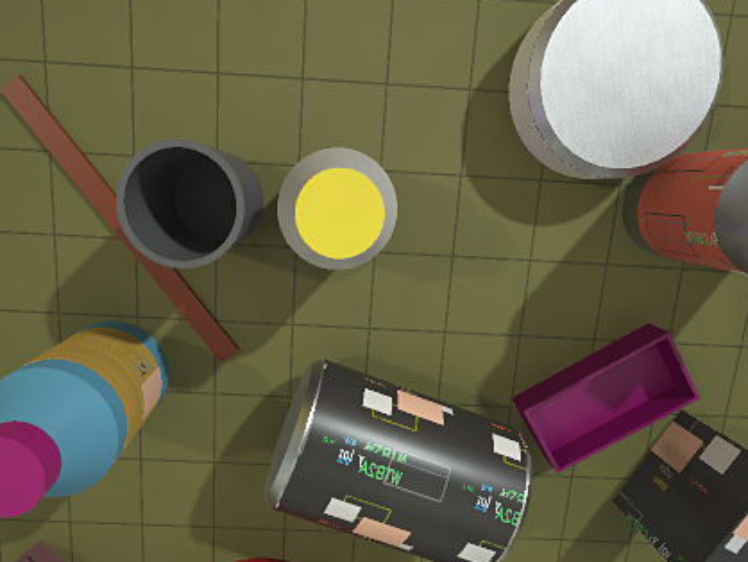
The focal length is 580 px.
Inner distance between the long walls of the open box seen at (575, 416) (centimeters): 4
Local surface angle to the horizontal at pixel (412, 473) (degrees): 22
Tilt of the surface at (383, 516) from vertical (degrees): 76
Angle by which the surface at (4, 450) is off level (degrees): 0
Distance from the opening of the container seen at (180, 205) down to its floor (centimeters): 7
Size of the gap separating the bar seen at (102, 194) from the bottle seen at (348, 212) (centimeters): 6
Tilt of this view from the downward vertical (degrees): 11
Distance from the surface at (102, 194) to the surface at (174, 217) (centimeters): 4
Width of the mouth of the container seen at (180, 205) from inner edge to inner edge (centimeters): 4
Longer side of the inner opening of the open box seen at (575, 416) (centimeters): 8
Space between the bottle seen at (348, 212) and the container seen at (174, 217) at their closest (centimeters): 1
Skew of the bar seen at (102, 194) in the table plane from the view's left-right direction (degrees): 55
